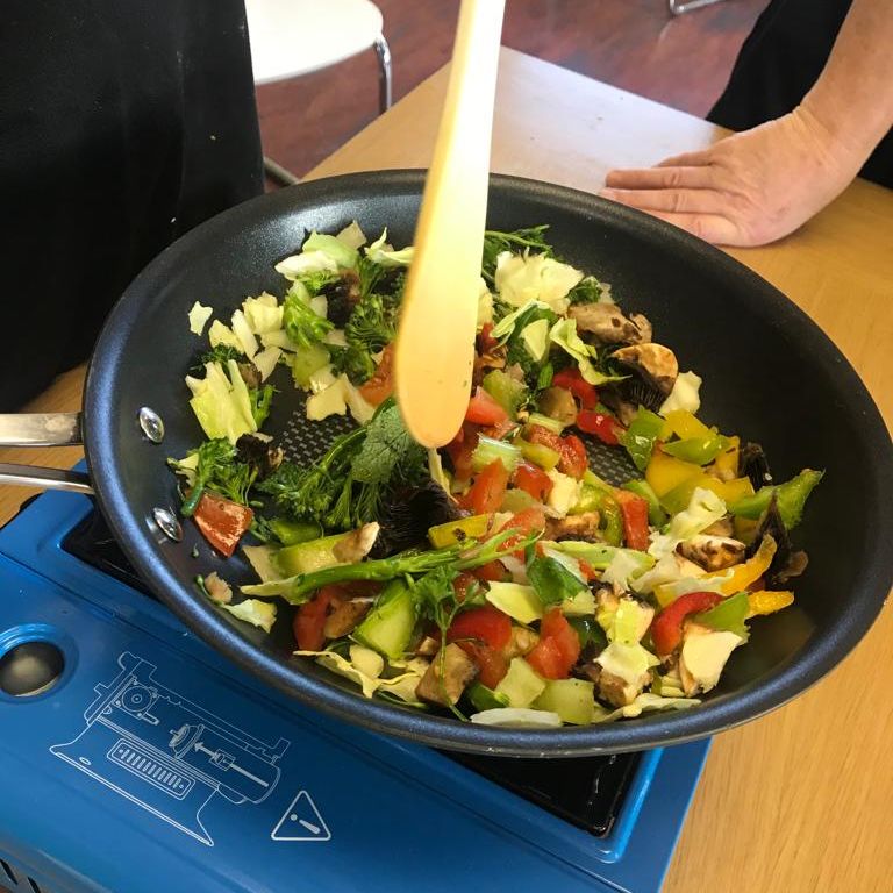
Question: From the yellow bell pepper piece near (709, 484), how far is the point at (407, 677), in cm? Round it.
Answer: About 15cm.

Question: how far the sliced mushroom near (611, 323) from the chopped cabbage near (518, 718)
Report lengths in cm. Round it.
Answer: About 19cm.

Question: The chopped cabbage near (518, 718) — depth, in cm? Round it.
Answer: About 43cm.

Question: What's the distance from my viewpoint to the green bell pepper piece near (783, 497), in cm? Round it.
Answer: About 50cm.

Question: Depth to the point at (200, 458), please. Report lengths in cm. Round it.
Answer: About 50cm.

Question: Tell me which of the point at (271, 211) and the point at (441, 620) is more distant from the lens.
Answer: The point at (271, 211).

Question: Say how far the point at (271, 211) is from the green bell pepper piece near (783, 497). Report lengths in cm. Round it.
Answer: About 22cm.

